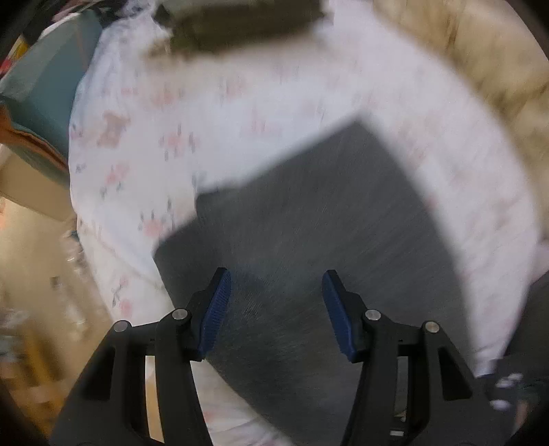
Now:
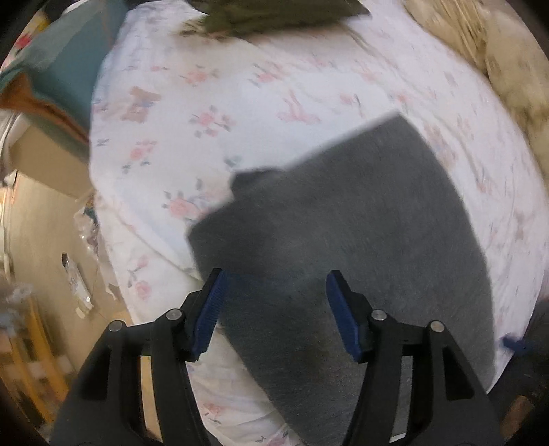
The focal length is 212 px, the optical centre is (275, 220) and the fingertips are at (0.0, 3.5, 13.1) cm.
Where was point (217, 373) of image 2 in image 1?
[199, 381]
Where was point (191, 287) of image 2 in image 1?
[168, 303]
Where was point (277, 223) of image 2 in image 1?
[236, 239]
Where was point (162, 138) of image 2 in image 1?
[134, 161]
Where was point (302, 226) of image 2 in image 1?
[262, 240]
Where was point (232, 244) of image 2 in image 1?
[194, 263]
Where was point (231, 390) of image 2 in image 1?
[215, 397]
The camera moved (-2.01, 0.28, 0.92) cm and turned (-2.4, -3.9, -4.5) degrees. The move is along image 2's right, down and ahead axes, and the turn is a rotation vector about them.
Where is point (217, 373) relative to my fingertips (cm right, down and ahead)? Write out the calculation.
In image 1: (199, 381)
Lens distortion: too large to triangulate
Depth ≈ 15.2 cm
Right of the camera ≈ -5.4 cm
Down from the camera ≈ 14.1 cm
From the fingertips = (right, down, depth) - fingertips = (-5.4, 14.1, 15.2) - (0.0, 3.5, 13.1) = (-5.4, 10.6, 2.1) cm
Between the fingers? no
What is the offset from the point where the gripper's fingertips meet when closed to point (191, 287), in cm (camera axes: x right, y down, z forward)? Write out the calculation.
In image 1: (168, 303)
Lens distortion: too large to triangulate
Depth ≈ 17.4 cm
Right of the camera ≈ -7.6 cm
Down from the camera ≈ 6.1 cm
From the fingertips = (right, down, depth) - fingertips = (-7.6, 6.1, 17.4) - (0.0, 3.5, 13.1) = (-7.6, 2.6, 4.3) cm
Between the fingers? no
